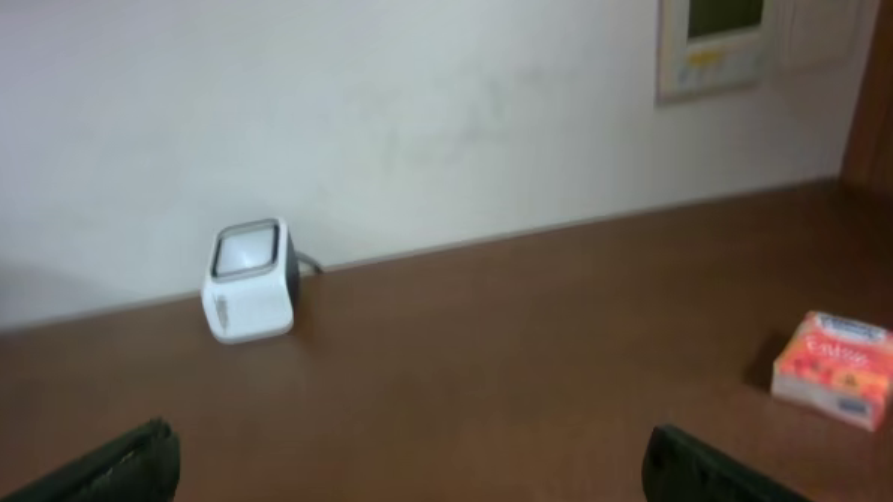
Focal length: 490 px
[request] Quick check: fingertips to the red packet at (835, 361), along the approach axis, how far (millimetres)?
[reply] Around 182 millimetres
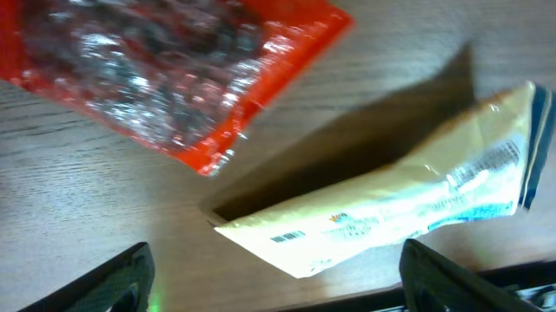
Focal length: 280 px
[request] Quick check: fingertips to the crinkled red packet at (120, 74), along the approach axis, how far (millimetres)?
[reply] Around 39 millimetres
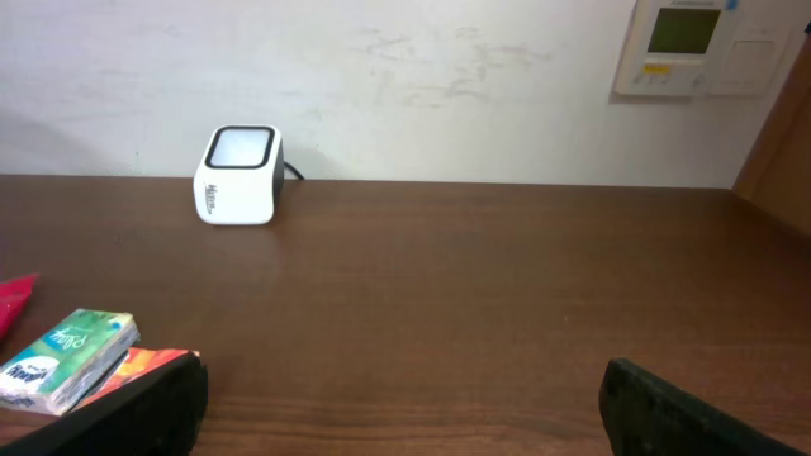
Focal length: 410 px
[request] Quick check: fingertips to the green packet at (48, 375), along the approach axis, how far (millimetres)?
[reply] Around 124 millimetres
